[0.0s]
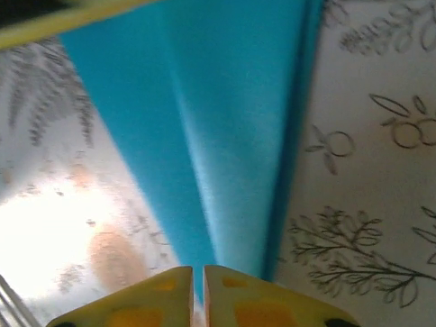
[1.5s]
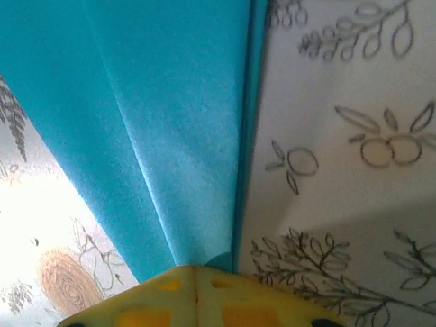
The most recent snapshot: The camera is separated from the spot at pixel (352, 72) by 2.2 inches.
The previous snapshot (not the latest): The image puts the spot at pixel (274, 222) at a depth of 3.7 inches.
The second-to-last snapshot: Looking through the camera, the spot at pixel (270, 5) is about 2.9 inches away.
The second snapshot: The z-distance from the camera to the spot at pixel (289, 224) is 2.9 inches.
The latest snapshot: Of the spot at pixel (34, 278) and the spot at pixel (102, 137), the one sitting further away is the spot at pixel (34, 278).
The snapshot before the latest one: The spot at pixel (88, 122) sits 5.0 inches from the camera.
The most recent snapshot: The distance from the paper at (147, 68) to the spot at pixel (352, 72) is 1.6 inches.
